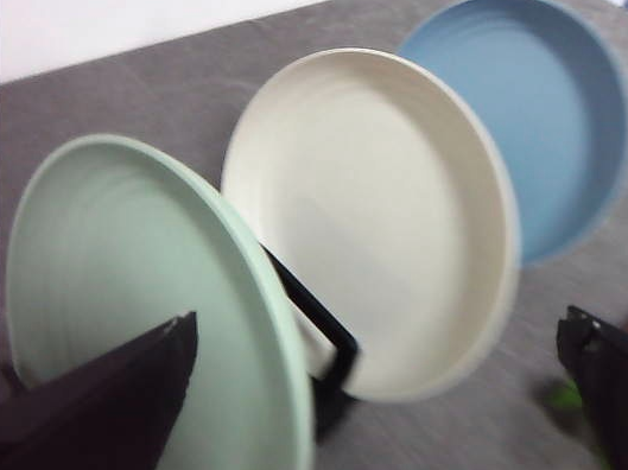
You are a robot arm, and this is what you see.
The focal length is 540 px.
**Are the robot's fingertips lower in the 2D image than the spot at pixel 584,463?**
No.

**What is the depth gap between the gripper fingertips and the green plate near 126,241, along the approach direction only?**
Something like 0.125 metres.

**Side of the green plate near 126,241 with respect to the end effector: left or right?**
Should be left.

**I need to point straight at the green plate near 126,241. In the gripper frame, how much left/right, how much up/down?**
You'd move 0.123 metres left and 0.030 metres down.

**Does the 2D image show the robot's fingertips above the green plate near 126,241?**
No.

